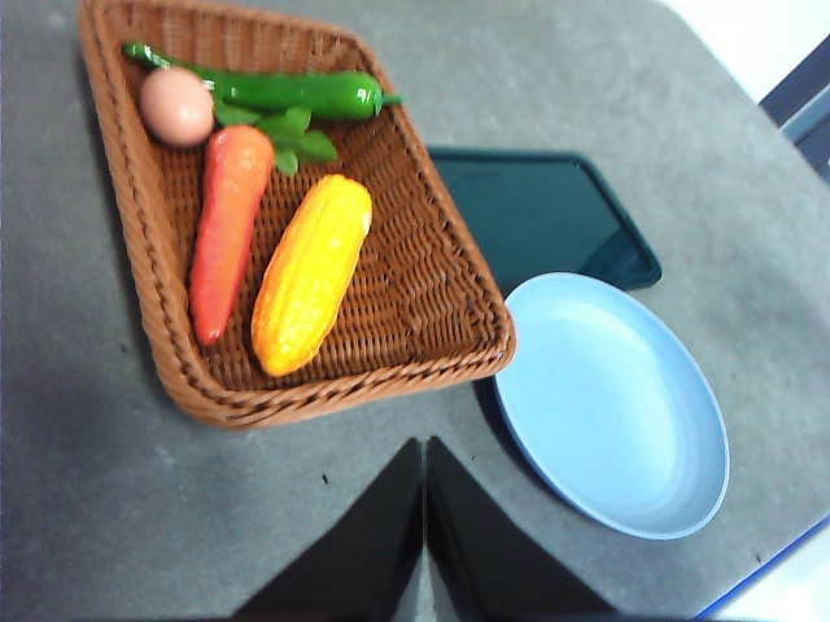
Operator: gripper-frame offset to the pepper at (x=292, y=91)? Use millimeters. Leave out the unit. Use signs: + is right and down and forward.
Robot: (-90, -71, 321)
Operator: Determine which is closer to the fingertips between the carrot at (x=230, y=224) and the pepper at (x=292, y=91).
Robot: carrot
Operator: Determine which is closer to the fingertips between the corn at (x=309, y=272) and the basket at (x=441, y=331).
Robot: corn
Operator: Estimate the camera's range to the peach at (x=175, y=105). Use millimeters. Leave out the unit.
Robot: 351
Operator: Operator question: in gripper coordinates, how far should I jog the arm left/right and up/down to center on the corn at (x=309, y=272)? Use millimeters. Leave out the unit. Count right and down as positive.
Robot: (-64, 21)
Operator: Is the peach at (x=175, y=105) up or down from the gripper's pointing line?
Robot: up
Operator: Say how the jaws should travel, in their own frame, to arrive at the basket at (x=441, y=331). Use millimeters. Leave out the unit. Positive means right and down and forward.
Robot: (10, 70, 238)
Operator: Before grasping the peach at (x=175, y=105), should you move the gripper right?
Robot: No.
